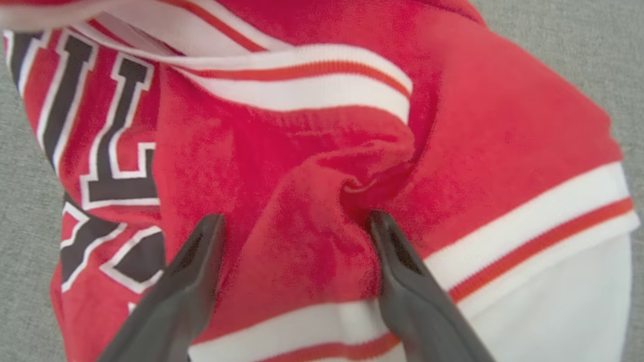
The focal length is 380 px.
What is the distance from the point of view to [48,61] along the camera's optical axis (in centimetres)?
12.6

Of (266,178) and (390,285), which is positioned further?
(266,178)

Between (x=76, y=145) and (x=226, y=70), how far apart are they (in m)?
0.057

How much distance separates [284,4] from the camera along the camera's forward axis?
4.76 inches

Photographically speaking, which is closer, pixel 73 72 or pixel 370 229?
pixel 370 229

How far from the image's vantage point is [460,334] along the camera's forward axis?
0.232ft

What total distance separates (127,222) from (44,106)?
50mm

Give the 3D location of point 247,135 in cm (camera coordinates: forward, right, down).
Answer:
(11.5, -2.3, -1.4)

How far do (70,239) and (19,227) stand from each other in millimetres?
42

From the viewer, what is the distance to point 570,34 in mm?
167

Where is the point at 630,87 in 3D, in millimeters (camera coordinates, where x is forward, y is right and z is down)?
(156, 124, -38)

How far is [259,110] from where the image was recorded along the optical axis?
0.375 ft

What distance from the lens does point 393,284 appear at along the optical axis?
8.5cm

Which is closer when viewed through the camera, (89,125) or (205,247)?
(205,247)

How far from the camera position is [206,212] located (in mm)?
109

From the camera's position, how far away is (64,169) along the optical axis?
12.1 centimetres

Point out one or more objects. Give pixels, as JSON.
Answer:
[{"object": "red basketball jersey", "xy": [491, 116]}]
